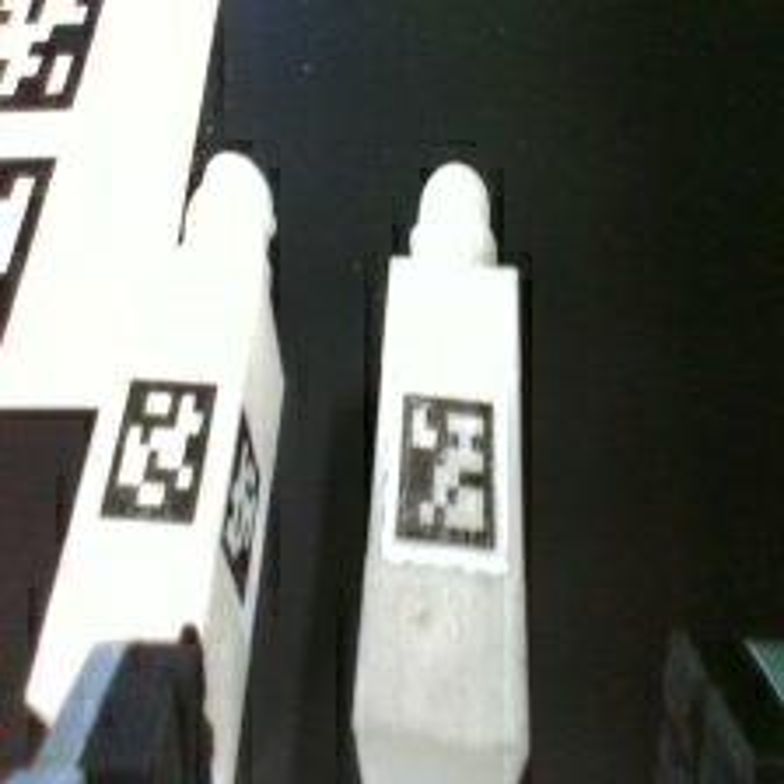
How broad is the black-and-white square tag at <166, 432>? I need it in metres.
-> 0.018 metres.
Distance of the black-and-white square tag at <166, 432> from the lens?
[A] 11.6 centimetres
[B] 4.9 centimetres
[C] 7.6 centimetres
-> A
